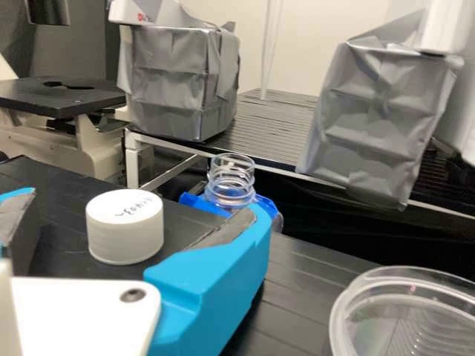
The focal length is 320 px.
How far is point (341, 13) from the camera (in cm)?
72.4
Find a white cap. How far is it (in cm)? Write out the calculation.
Location: (124, 218)
Edge pixels: (124, 189), (124, 264)
Apparent span = 264 - 189 = 75 px
Real span ≈ 4.2 cm
Distance from the camera = focal length × real span / apparent span = 320 × 4.2 / 75 = 17.9 cm
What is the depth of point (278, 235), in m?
0.209
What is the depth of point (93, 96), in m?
0.417
